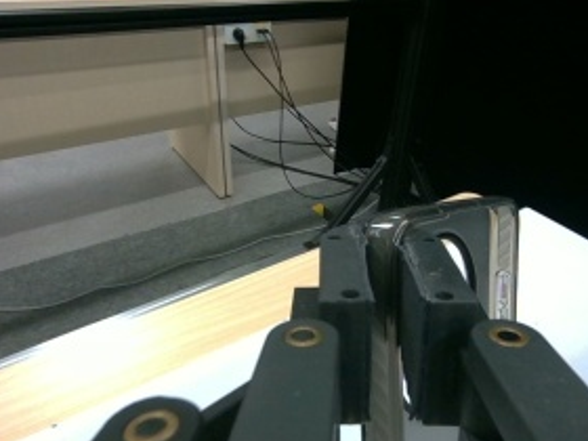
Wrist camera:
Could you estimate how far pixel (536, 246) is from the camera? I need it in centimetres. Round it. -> ~53 cm
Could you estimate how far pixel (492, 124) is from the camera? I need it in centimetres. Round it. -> ~124 cm
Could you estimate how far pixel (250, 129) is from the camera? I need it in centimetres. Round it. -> ~243 cm
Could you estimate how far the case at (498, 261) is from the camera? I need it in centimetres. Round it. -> ~12 cm
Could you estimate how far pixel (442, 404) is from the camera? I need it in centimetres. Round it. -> ~8 cm
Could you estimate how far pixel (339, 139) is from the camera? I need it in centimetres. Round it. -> ~162 cm
